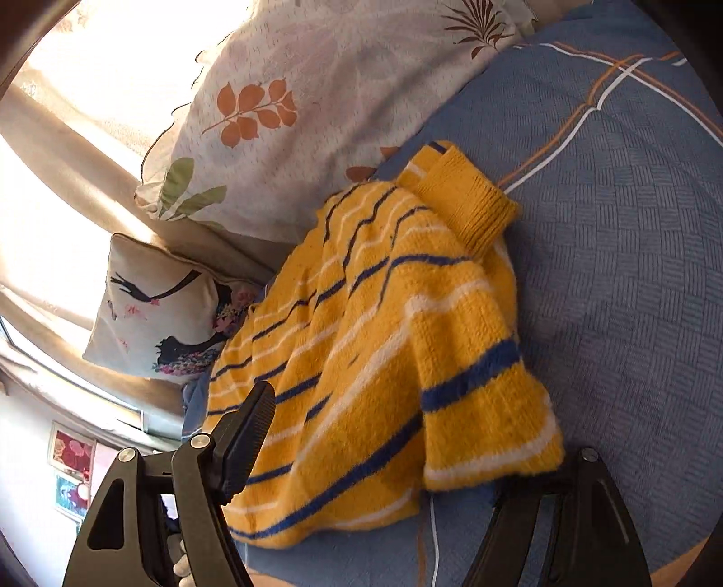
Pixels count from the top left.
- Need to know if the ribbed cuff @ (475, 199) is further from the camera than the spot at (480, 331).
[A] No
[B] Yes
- [B] Yes
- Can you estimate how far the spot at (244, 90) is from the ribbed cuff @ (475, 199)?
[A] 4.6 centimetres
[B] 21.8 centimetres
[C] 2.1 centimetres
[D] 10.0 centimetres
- [B] 21.8 centimetres
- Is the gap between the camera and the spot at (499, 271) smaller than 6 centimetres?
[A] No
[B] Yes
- [A] No
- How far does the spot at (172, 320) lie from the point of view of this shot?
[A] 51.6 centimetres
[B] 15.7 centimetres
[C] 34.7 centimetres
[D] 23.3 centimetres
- [C] 34.7 centimetres
